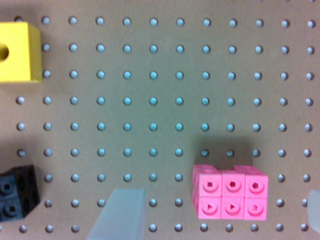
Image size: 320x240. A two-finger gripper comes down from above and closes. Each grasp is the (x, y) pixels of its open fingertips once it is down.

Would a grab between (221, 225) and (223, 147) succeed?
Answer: Yes

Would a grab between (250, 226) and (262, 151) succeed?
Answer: Yes

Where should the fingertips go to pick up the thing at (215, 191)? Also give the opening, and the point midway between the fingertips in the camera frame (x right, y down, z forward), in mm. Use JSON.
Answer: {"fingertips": [[181, 183], [269, 192]], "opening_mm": 85, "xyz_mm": [62, 66, 294]}

